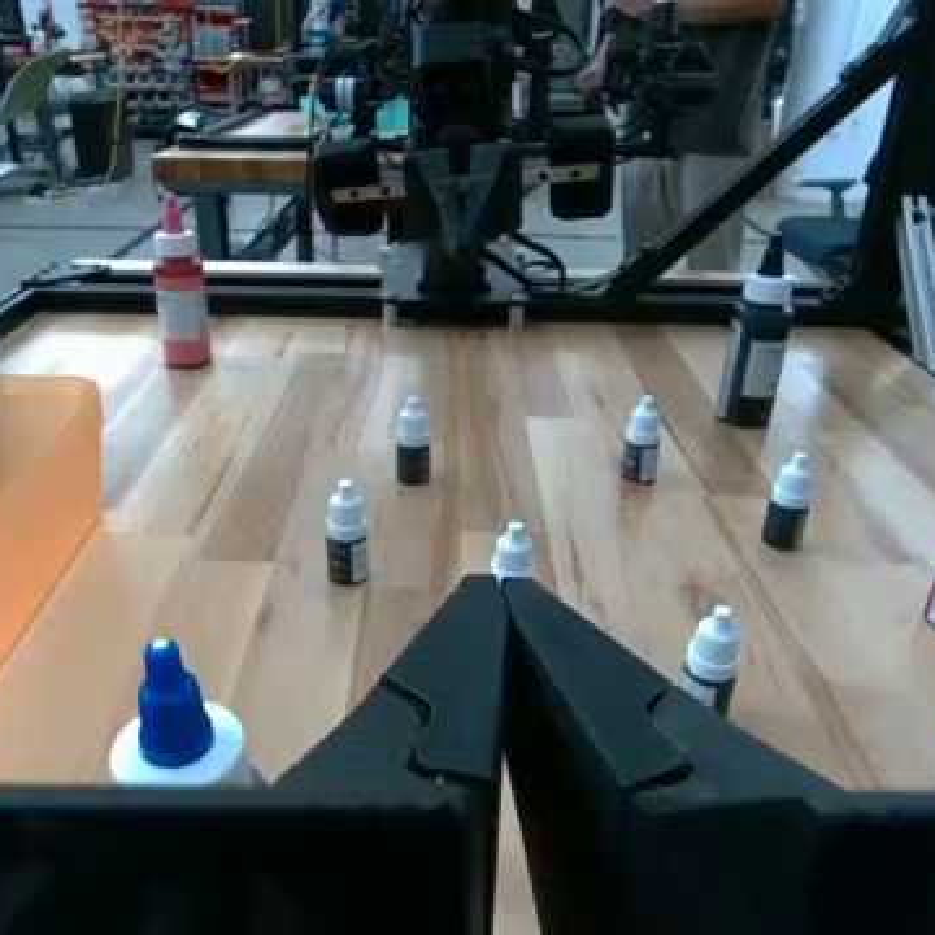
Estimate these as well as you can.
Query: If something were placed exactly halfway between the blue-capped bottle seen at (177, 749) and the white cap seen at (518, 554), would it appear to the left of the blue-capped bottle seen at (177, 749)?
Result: No
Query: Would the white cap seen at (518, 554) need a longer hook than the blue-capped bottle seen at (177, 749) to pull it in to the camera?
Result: Yes
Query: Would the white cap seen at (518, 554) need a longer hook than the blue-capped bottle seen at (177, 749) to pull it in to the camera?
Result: Yes
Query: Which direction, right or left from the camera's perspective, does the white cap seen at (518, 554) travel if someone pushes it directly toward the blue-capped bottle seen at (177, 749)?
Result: Left
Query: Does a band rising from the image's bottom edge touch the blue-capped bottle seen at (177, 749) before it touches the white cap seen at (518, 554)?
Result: Yes
